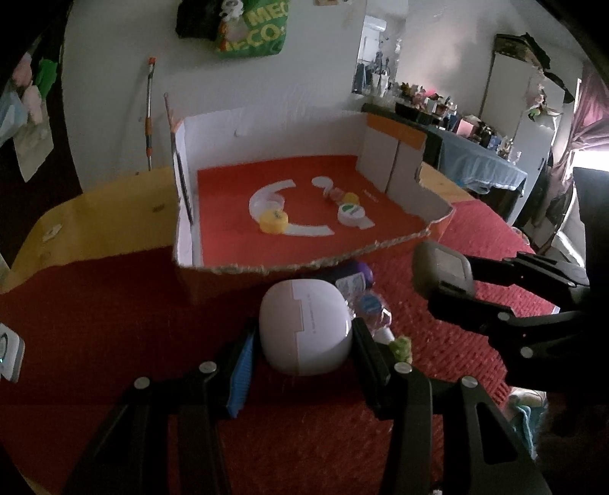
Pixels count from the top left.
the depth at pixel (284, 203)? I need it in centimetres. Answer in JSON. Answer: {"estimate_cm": 28.4}
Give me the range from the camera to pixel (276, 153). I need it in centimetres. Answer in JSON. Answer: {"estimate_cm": 31.0}
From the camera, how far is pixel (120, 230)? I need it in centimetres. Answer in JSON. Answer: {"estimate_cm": 23.3}
